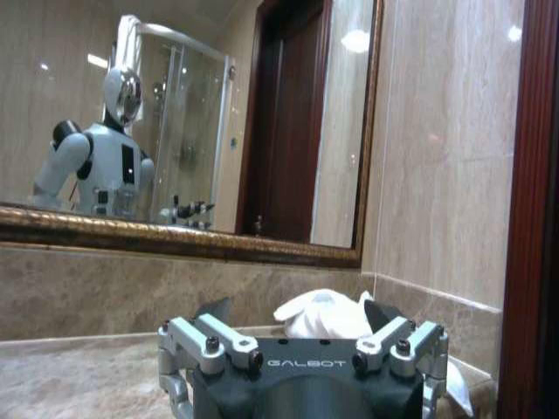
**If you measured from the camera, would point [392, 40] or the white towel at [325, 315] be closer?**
The white towel at [325, 315] sits closer.

